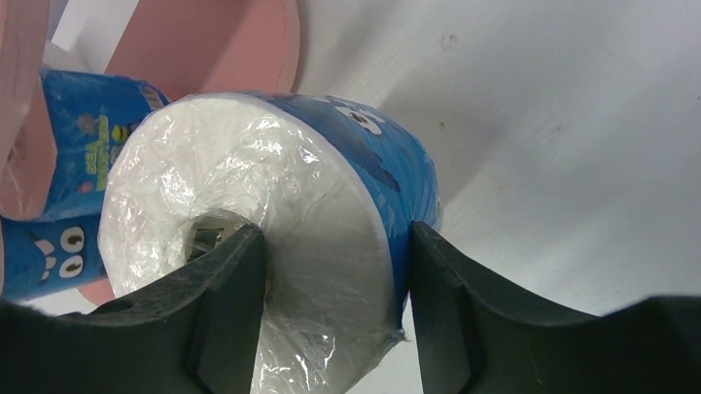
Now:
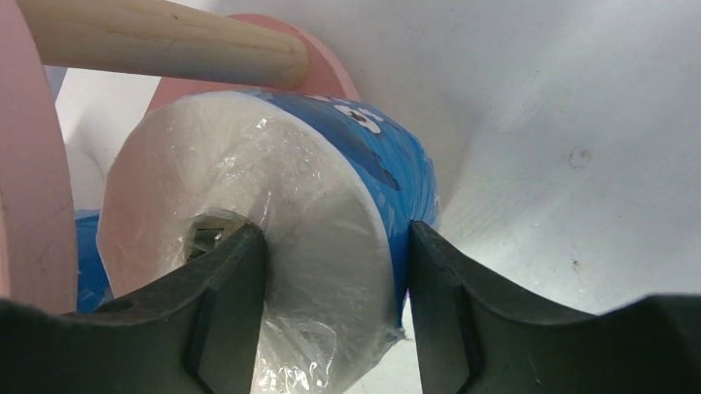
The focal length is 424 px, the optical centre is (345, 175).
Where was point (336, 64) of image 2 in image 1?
out of view
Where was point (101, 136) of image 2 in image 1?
[95, 46]
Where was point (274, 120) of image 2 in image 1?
moved
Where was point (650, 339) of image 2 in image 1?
on the gripper
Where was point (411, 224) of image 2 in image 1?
on the gripper
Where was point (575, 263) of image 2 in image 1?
[441, 124]
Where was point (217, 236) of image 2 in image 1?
moved
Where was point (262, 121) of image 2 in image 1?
moved
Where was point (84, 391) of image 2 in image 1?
on the gripper
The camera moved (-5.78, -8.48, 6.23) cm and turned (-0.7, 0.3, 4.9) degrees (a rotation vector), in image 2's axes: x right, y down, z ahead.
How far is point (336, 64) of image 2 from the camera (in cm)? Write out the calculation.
In image 1: out of view, so can't triangulate
Depth by eye ≈ 24.0 cm
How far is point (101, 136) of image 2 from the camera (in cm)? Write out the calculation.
In image 1: (95, 46)
Lens distortion: small
Corrected for the turn = (95, 46) rotated by (0.7, -0.3, -4.9) degrees = (81, 62)
Shift in y = 62 - 136 = -74 px
Pixels from centre = 62 - 175 = -113 px
Depth = (focal length × move down - pixels from centre × move ahead) / shift = (424 × (-8.48) - (-113) × 6.23) / (-74) = (-3595.52 - (-703.99)) / (-74) = -2891.53 / (-74) = 39.1 cm
